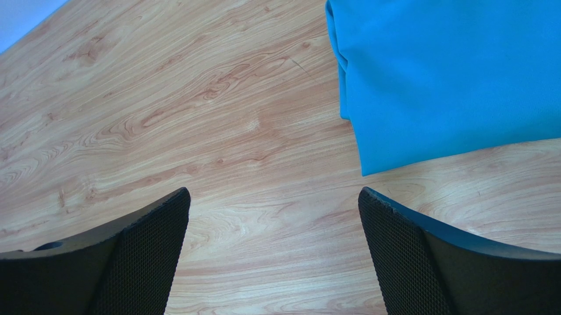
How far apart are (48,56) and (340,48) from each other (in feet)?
2.141

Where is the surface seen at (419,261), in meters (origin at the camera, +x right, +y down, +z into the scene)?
(0.043, 0.032, 0.085)

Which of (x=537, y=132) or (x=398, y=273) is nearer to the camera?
(x=398, y=273)

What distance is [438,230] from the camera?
0.086 meters

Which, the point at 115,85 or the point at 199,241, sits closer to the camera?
the point at 199,241

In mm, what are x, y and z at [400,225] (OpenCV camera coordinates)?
(43, 24, 98)

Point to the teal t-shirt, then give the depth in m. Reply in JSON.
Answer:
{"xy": [454, 78], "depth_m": 0.229}

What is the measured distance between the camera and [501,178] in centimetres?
24.3

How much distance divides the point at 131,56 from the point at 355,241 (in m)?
0.464

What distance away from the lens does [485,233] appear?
0.243 meters

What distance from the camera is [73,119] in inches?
21.16

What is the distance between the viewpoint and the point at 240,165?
36.1 centimetres

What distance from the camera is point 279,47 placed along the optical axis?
0.357 m

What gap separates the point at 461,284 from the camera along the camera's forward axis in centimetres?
6.6

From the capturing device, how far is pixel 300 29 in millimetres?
347

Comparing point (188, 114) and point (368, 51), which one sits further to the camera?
point (188, 114)

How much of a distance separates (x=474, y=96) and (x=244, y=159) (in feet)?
0.808

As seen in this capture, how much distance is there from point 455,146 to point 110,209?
490mm
